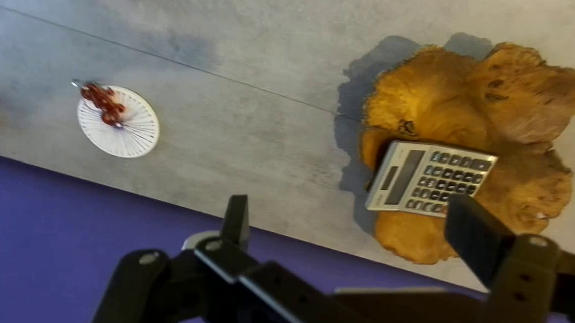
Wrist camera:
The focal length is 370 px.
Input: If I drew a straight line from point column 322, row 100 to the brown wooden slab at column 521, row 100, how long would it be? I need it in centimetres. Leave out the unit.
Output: 21.3
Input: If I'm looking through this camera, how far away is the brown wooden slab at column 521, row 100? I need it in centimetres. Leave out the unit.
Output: 40.2
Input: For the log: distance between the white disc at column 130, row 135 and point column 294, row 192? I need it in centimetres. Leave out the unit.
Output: 23.8
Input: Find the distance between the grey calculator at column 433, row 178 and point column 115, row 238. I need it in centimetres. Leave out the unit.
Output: 43.5
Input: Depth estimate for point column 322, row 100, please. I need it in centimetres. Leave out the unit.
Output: 45.1
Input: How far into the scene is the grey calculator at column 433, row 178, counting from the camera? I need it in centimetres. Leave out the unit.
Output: 45.2
